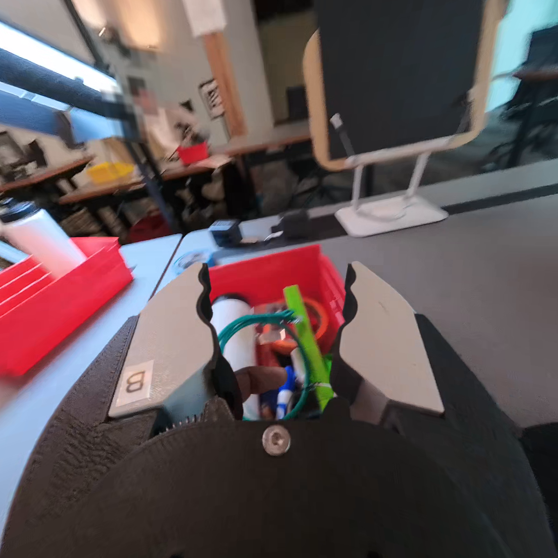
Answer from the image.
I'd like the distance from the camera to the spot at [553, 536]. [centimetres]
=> 16.7 centimetres
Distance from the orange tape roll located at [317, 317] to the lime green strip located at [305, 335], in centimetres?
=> 6.7 centimetres
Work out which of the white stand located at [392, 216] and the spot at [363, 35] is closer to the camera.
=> the spot at [363, 35]
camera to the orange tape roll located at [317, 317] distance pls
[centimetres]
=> 36.2 centimetres
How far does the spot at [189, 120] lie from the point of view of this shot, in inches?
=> 70.5 inches
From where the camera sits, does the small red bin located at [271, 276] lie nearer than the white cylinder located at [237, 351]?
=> no
